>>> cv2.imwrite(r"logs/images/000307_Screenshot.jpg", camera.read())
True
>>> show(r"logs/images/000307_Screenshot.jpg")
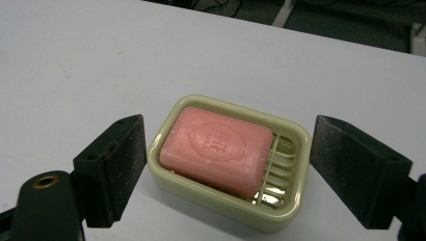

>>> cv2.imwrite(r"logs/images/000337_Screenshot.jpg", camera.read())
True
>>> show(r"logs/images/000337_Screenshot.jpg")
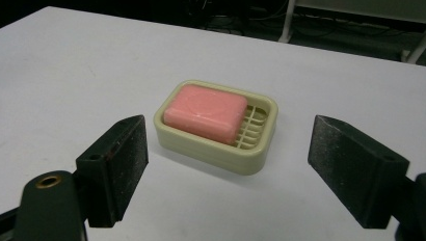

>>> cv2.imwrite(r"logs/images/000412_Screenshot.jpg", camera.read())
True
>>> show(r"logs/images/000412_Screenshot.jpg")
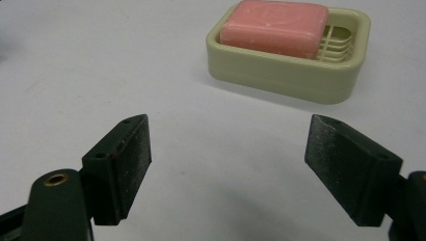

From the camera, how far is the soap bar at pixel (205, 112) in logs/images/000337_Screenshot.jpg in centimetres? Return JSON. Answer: {"value_cm": 22.4}
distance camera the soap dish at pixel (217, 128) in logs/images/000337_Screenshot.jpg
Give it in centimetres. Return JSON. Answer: {"value_cm": 21.5}
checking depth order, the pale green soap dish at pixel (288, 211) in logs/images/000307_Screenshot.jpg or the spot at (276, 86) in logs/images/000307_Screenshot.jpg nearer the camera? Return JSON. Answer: {"value": "pale green soap dish at pixel (288, 211) in logs/images/000307_Screenshot.jpg"}
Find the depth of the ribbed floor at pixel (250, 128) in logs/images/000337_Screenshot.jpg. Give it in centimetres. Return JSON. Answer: {"value_cm": 25.0}
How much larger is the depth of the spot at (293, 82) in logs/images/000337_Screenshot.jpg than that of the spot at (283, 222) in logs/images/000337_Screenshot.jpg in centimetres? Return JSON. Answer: {"value_cm": 12.1}
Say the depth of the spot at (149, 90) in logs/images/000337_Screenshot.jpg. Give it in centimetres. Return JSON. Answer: {"value_cm": 32.1}
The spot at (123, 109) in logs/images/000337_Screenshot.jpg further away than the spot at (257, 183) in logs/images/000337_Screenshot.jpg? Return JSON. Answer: {"value": true}
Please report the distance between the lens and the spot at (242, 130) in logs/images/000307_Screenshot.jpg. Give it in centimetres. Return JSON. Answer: {"value_cm": 17.3}
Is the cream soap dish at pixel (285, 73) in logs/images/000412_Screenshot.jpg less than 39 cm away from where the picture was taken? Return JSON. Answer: {"value": true}
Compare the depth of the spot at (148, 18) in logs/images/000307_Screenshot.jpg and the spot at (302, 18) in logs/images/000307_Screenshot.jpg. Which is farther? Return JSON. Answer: {"value": "spot at (302, 18) in logs/images/000307_Screenshot.jpg"}
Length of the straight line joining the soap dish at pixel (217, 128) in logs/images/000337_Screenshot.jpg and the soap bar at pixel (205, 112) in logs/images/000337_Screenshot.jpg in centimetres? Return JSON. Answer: {"value_cm": 2.1}
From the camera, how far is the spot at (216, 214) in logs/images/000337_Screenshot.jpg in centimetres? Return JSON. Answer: {"value_cm": 20.2}
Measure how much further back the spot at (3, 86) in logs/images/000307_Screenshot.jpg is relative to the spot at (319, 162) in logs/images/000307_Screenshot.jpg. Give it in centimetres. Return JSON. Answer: {"value_cm": 17.7}
